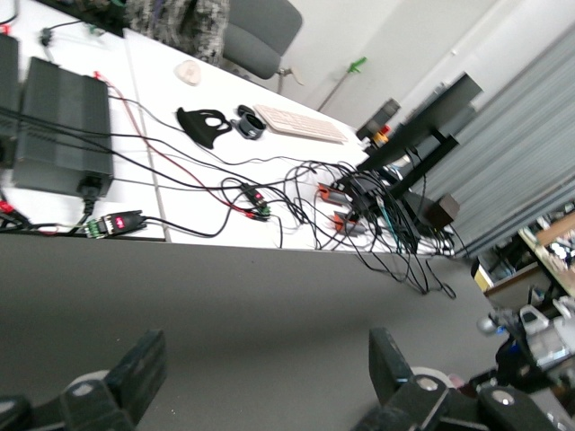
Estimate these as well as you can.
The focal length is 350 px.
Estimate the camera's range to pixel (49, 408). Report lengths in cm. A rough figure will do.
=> 10 centimetres
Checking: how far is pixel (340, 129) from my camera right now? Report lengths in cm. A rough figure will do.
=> 145 centimetres
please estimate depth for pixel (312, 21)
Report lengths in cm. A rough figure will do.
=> 216 centimetres
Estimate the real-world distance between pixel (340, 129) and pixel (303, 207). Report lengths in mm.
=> 678 millimetres
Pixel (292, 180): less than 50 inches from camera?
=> yes
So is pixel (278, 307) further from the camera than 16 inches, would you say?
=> yes
